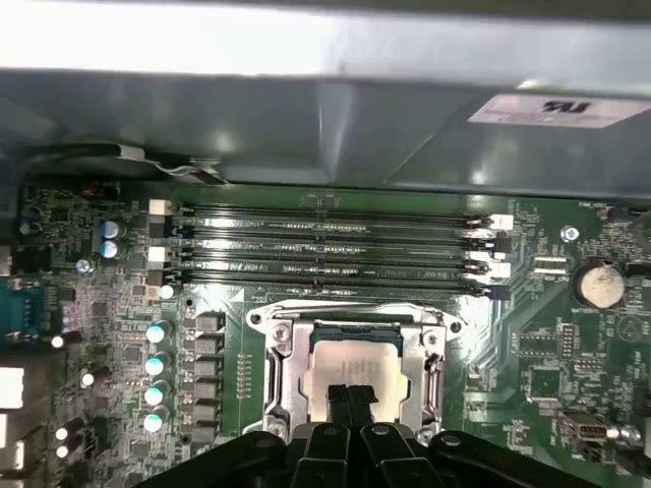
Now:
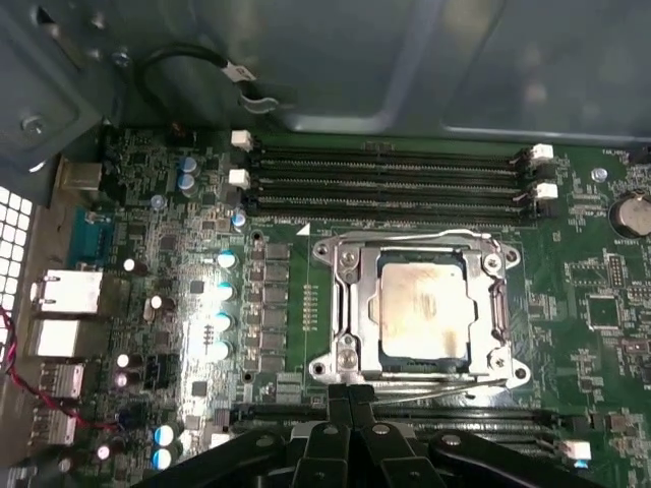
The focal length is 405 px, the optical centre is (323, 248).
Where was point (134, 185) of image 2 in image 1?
[59, 246]
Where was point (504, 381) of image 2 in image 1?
hidden
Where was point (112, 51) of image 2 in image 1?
out of view
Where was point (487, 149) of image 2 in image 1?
[445, 204]
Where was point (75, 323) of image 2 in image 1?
[5, 416]
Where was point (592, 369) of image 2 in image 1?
[523, 439]
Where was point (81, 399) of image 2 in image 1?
[26, 469]
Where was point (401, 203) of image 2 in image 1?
[341, 270]
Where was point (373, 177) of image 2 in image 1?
[311, 242]
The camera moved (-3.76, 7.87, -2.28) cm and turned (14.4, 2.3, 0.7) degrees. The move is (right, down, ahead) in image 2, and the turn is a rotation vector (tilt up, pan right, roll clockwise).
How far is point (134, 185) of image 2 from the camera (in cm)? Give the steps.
Same point in image 1: (59, 246)
Lens distortion: small
With the camera's turn undone = (59, 246) rotated by (-14.4, -2.3, -0.7) degrees = (27, 355)
Disparity in y = 355 - 185 = 170 px
Pixels from centre = 355 - 248 = 107 px
Depth = (focal length * move down - pixels from centre * move ahead) / disparity = (405 * 7.87 - 107 * (-2.28)) / 170 = (3187.35 - (-243.96)) / 170 = 3431.31 / 170 = 20.2 cm
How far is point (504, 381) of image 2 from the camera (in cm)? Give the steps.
Same point in image 1: hidden, so can't triangulate
Estimated depth ≈ 18.5 cm
